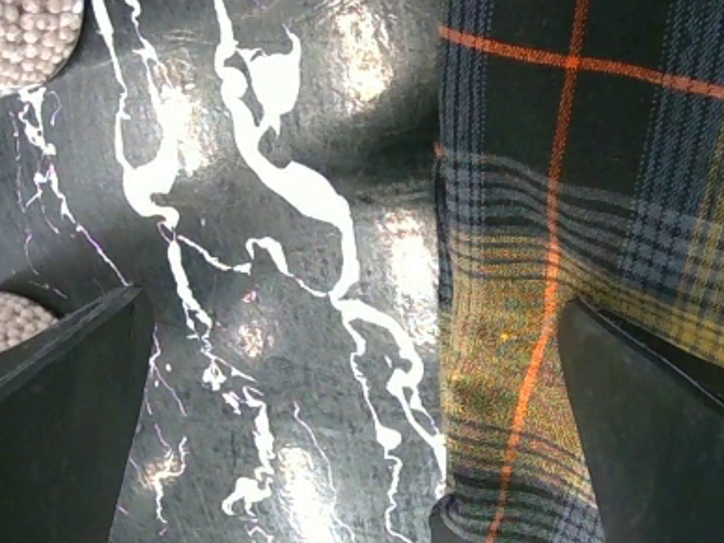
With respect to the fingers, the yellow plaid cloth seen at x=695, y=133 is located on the right.
